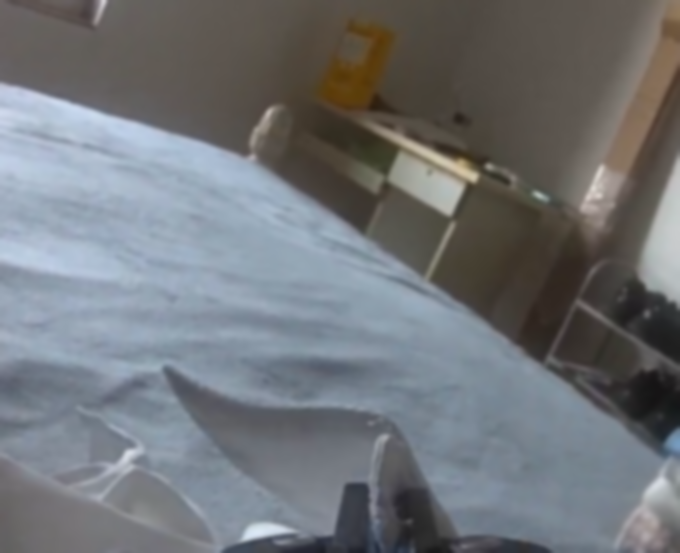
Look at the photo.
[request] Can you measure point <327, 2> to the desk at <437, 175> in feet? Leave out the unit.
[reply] 2.5
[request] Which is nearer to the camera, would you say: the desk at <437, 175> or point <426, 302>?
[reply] point <426, 302>
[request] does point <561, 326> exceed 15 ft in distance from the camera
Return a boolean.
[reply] false
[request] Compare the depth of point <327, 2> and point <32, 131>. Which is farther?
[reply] point <327, 2>
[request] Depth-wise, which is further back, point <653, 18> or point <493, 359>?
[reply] point <653, 18>
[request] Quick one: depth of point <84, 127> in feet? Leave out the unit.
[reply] 4.2
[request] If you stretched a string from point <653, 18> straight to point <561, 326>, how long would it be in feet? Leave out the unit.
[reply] 3.1
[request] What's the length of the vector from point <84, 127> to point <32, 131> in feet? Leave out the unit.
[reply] 0.6
